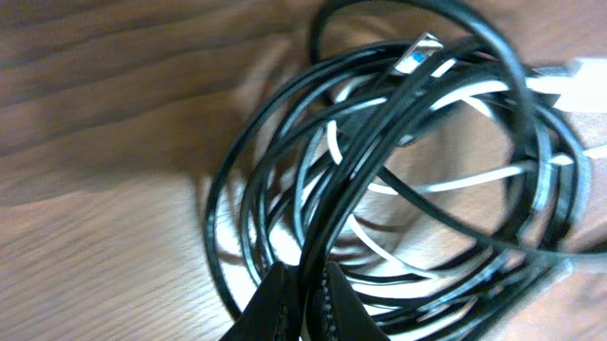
Operator: How far is the surface at (403,40) from where the picture was taken, in cm? Number only.
Robot: 12.2
Operator: What's the camera's distance to the surface at (176,170), in cm? Number only.
Robot: 12.1
Operator: Say the depth of the surface at (313,177). Use cm. Number only.
Robot: 12.5
Operator: If you measured from the camera, would the surface at (524,29) or the surface at (34,222) be closer?
Robot: surface at (34,222)
